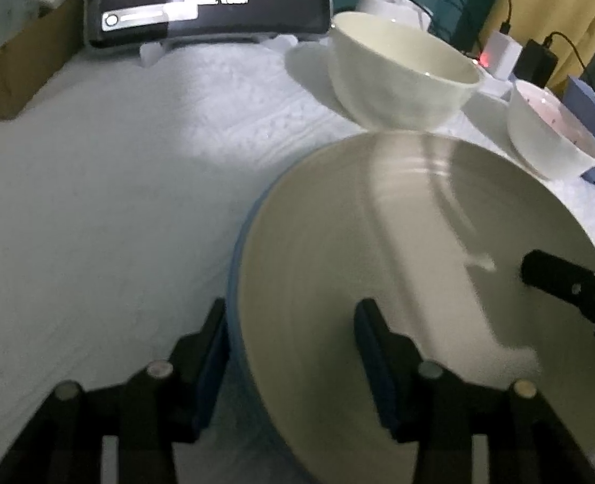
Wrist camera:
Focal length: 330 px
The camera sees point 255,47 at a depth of 27.9 cm.
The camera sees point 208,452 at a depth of 9.9 cm.
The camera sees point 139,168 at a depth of 16.8 cm.
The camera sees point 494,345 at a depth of 13.5 cm.
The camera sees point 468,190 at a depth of 17.4 cm.
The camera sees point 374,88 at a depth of 18.9 cm.
